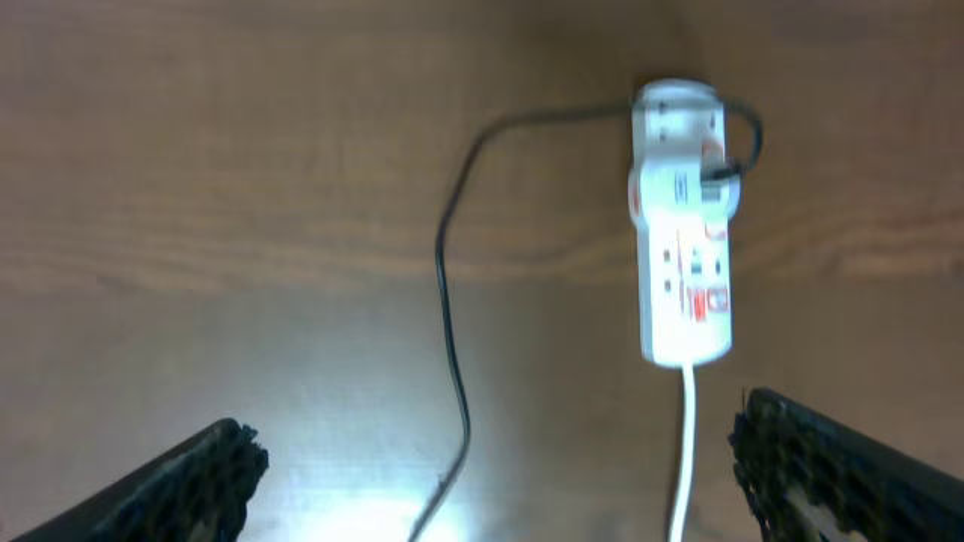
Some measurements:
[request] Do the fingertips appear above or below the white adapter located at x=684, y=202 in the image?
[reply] below
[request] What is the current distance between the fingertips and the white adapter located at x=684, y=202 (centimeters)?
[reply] 28.2
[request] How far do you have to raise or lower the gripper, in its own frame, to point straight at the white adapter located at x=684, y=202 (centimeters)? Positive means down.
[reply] 2.4
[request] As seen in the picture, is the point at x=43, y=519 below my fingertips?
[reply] yes
